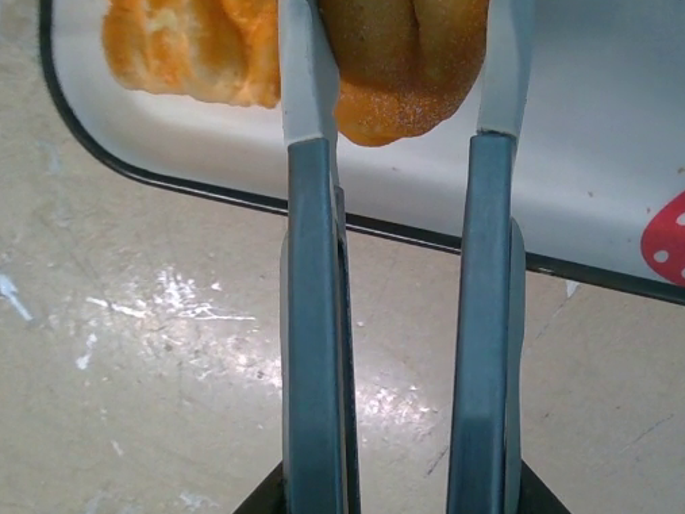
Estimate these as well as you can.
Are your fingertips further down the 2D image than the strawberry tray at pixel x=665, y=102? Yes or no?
Yes.
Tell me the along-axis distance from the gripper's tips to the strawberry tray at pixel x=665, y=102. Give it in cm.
Around 13.0 cm forward.
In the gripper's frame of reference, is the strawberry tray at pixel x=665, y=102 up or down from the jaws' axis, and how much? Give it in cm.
The gripper should go 4.9 cm up.
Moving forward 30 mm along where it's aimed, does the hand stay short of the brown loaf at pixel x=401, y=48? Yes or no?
Yes.
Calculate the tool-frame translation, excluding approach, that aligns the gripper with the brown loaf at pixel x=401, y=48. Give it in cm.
It's 0.1 cm left and 6.9 cm up in the gripper's frame.
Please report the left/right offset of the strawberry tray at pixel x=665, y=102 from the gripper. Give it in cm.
About 9.3 cm right.
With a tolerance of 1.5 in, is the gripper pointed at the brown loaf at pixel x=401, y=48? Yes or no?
No.
